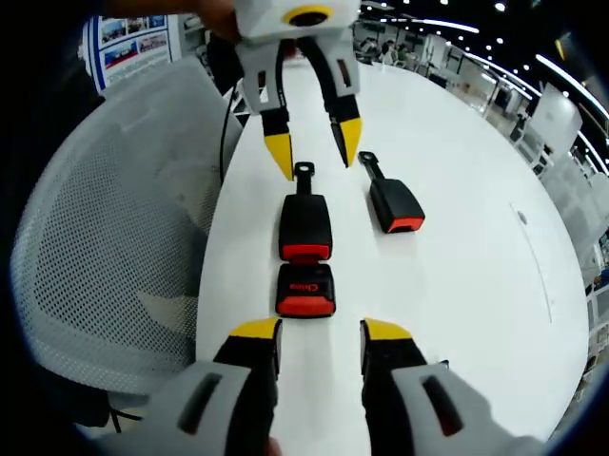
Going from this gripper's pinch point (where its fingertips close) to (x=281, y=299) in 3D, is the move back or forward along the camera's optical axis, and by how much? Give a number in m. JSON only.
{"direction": "forward", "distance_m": 0.027}

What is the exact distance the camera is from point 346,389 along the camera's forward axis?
13.6 cm

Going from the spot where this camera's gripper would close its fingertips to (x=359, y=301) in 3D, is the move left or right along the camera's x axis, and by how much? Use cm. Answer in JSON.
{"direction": "right", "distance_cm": 4.2}

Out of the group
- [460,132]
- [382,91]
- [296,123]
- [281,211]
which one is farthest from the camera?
[382,91]

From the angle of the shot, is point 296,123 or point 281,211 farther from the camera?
point 296,123

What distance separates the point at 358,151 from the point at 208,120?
257 mm

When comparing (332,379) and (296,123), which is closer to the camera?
(332,379)

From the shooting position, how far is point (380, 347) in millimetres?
78

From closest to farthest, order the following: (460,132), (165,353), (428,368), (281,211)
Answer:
(428,368), (165,353), (281,211), (460,132)

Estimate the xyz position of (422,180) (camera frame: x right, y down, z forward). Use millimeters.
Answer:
(182, -85, 287)

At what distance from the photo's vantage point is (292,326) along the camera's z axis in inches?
6.61

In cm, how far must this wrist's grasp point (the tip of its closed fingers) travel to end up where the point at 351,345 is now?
6.2

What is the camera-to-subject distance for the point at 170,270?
17.3 cm

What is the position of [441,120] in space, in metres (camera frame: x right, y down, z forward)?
(0.427, -0.371, 0.482)

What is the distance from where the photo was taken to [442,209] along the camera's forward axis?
10.11 inches

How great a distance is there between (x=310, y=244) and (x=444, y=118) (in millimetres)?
707

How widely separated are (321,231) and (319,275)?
1.63 inches

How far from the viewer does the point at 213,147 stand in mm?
278

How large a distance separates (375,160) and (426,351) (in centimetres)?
27.6

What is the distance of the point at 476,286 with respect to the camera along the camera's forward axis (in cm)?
19.2

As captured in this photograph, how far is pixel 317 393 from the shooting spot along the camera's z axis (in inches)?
5.28

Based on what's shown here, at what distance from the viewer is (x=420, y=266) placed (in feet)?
0.675

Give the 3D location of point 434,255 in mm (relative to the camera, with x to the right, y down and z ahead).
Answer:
(152, 27, 215)

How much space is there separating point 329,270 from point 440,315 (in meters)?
0.137

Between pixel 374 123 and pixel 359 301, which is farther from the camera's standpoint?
pixel 374 123

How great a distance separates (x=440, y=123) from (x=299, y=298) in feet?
2.138

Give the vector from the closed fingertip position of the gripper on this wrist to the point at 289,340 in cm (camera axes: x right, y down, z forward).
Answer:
(-2.3, 3.4, 3.5)
